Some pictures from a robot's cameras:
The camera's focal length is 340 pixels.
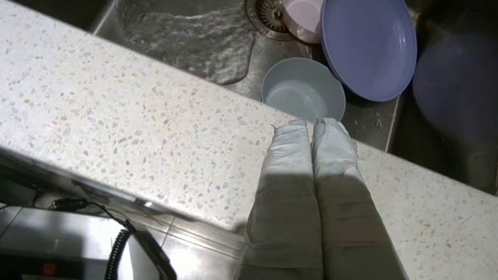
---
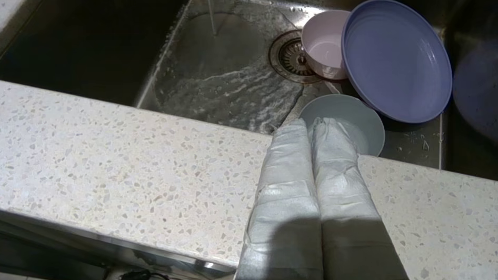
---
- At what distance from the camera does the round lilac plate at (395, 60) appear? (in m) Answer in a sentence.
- The distance from the camera to the round lilac plate at (395, 60) is 0.504 meters.
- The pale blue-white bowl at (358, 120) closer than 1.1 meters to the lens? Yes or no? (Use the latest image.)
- Yes
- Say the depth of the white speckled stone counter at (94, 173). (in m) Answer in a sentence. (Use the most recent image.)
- Seen from the camera, the white speckled stone counter at (94, 173) lies at a depth of 0.255 meters.
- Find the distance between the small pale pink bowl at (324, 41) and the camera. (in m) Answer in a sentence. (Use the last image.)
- From the lens, the small pale pink bowl at (324, 41) is about 0.589 meters away.
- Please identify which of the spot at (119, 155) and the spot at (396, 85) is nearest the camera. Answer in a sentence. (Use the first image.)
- Of the spot at (119, 155) and the spot at (396, 85), the one in front from the camera's view is the spot at (119, 155).
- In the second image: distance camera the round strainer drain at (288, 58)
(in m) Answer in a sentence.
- The distance from the camera to the round strainer drain at (288, 58) is 0.588 meters.
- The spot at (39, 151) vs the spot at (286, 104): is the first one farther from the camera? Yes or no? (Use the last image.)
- No
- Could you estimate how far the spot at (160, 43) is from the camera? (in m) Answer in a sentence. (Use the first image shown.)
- The camera's distance to the spot at (160, 43) comes out to 0.528 meters.
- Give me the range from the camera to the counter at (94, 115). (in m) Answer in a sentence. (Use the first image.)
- The estimated depth of the counter at (94, 115) from the camera is 0.246 meters.
